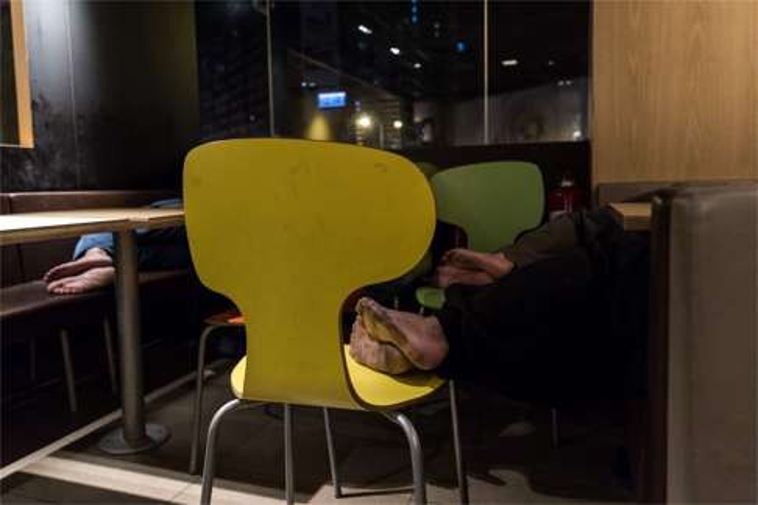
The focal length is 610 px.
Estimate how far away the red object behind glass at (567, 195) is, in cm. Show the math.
Endpoints: (566, 173), (566, 213)
True size ≈ 18.5 cm
Size in the image = 213 − 173 = 40 px
Distance = focal length × true size ÷ size in the image = 610 × 18.5 ÷ 40 = 282.1 cm
